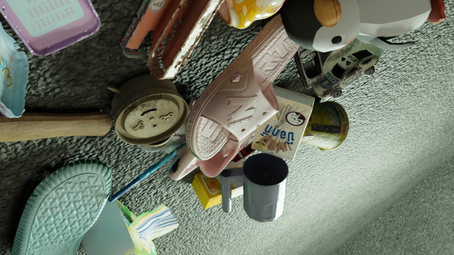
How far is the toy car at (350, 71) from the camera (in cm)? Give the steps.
Edges: (316, 95), (375, 55)
Physical span parallel to the image plane ≈ 11.4 cm
Span in pixels = √((375 - 316)² + (95 - 55)²) = 71 px
Focal length ≈ 460 px
Distance = focal length · physical span / span in pixels = 460 · 11.4 / 71 = 73.9 cm
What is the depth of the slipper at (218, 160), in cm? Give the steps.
Edges: (169, 176), (253, 133)
Physical span parallel to the image plane ≈ 15.3 cm
Span in pixels = √((253 - 169)² + (176 - 133)²) = 94 px
Distance = focal length · physical span / span in pixels = 460 · 15.3 / 94 = 74.9 cm
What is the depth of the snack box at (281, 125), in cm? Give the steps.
Edges: (296, 92), (272, 155)
Physical span parallel to the image plane ≈ 11.7 cm
Span in pixels = √((296 - 272)² + (155 - 92)²) = 67 px
Distance = focal length · physical span / span in pixels = 460 · 11.7 / 67 = 80.3 cm
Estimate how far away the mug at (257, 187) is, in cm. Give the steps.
Edges: (219, 175), (287, 175)
Physical span parallel to the image plane ≈ 12.7 cm
Span in pixels = 287 - 219 = 68 px
Distance = focal length · physical span / span in pixels = 460 · 12.7 / 68 = 85.9 cm
